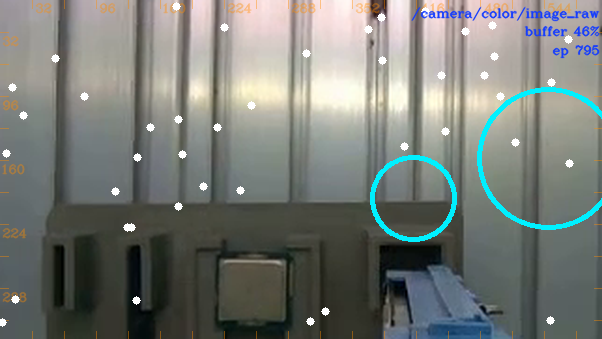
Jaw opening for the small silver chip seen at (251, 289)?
33 mm.
